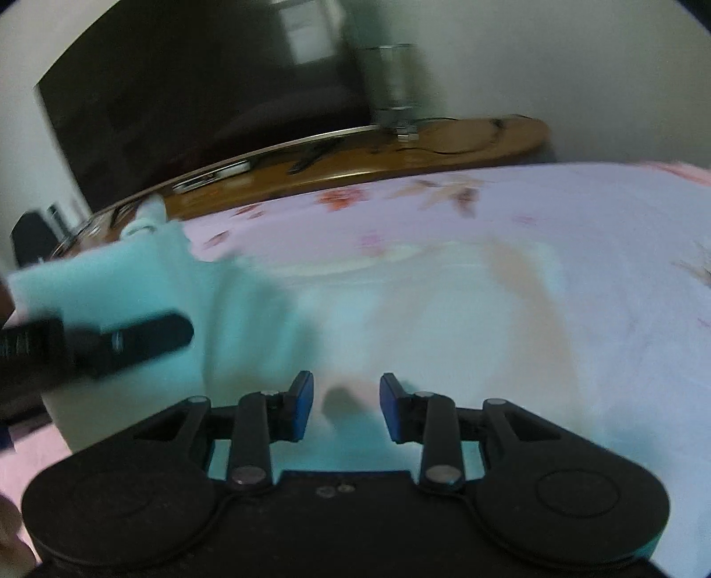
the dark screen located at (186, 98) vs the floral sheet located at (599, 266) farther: The dark screen.
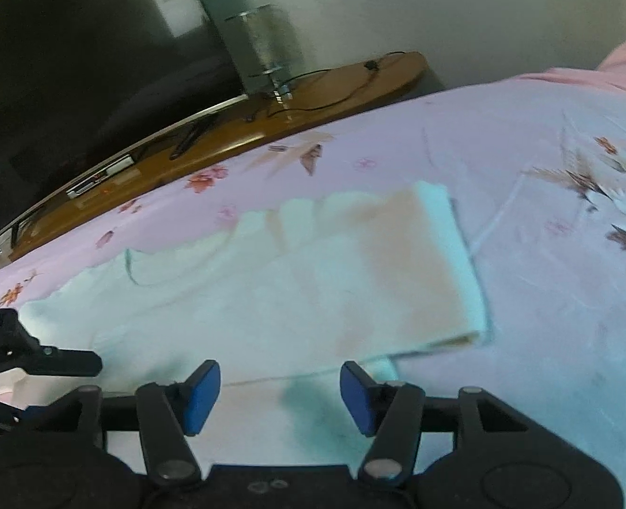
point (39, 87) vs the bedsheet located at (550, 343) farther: Point (39, 87).
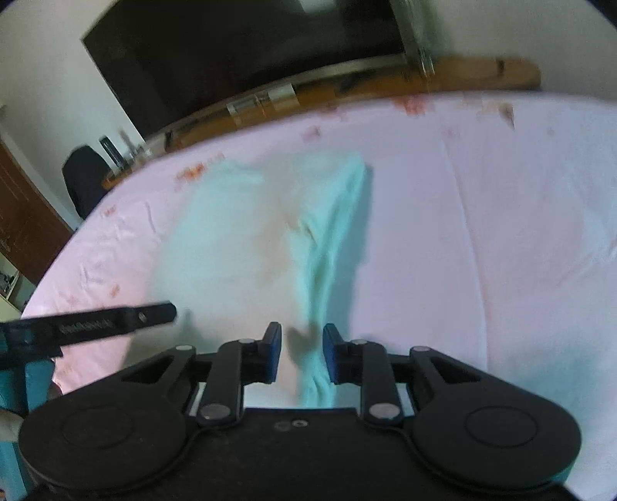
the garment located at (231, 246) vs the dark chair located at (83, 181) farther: The dark chair.
